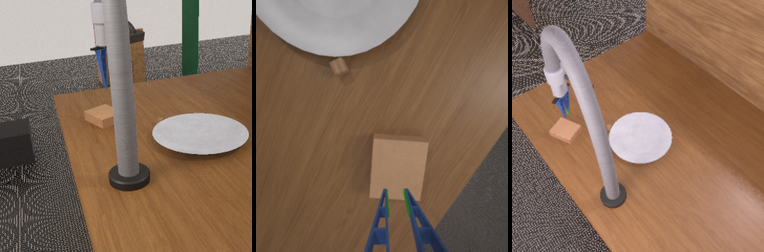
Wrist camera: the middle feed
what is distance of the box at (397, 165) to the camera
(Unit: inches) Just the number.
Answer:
9.1
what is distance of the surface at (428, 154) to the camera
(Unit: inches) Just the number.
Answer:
10.2
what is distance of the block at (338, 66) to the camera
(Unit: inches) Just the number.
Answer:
8.3
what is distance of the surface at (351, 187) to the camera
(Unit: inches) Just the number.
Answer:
10.7
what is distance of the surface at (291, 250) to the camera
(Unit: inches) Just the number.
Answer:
11.8
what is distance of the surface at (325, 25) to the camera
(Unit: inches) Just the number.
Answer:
8.3
